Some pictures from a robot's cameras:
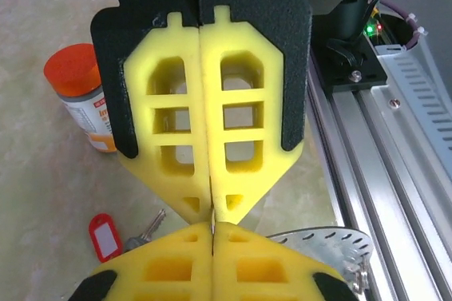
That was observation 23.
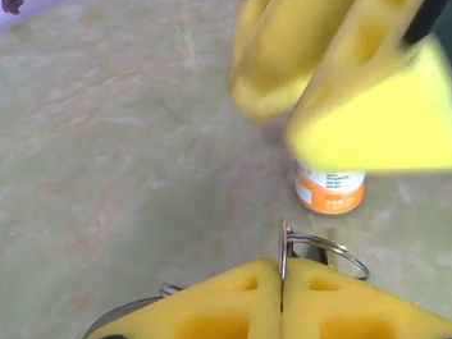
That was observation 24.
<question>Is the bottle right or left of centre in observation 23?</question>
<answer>left</answer>
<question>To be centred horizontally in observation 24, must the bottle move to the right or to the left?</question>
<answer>left</answer>
